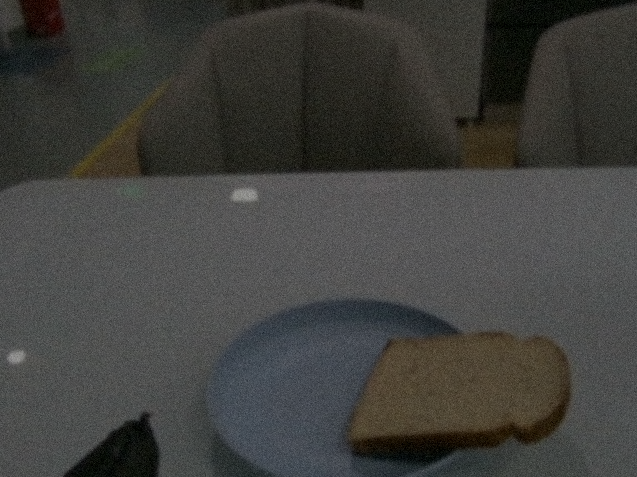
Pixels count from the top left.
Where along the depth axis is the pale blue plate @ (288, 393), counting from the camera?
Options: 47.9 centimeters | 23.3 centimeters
47.9 centimeters
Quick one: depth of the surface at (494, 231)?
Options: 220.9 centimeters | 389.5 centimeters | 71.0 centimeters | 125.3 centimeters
71.0 centimeters
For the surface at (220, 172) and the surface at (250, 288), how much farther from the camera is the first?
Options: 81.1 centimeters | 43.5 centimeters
43.5 centimeters
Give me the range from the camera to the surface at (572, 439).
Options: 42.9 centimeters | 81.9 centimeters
42.9 centimeters
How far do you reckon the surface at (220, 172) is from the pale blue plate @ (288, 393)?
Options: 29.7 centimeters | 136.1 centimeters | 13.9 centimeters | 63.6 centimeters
63.6 centimeters
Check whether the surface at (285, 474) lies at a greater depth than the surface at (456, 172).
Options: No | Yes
No
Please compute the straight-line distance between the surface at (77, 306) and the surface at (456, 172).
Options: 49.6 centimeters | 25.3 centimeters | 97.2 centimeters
49.6 centimeters
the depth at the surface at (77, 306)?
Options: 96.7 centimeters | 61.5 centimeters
61.5 centimeters
